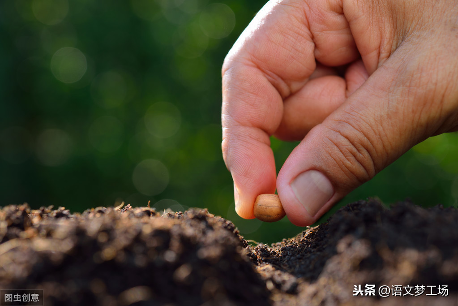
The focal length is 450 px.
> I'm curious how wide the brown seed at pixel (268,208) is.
0.4 in
